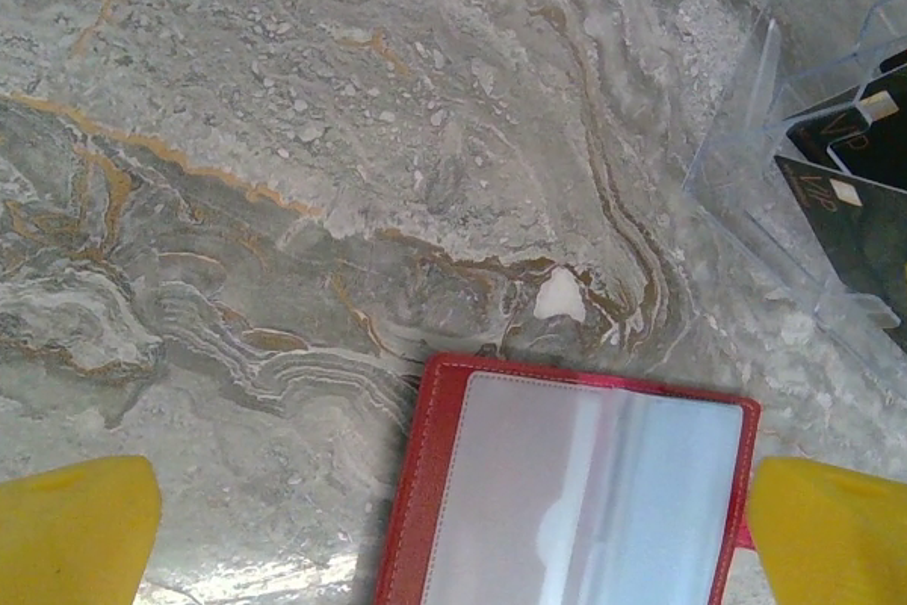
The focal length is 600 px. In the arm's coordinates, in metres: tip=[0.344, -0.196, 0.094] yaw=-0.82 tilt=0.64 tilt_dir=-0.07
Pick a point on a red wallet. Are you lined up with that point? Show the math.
Red wallet: pixel (569, 499)
Where the gripper would land if it went straight down: (315, 388)
Offset right in the image ≈ 0.084 m
Offset up in the image ≈ -0.046 m
Image right, in the arm's axes = (cos(yaw), sin(yaw)) = (cos(-0.82), sin(-0.82)) = (0.682, -0.731)
Image up, in the arm's axes = (-sin(yaw), cos(yaw)) = (0.731, 0.682)
Move = offset right · image right + offset up · image up = 0.084 · (0.682, -0.731) + (-0.046) · (0.731, 0.682) = (0.024, -0.093) m
Goal = tip + move = (0.344, -0.196) + (0.024, -0.093) = (0.368, -0.289) m
Length of the move = √(0.024² + (-0.093)²) = 0.096 m
Lined up (within 0.02 m)? 0.096 ≥ 0.02, so no
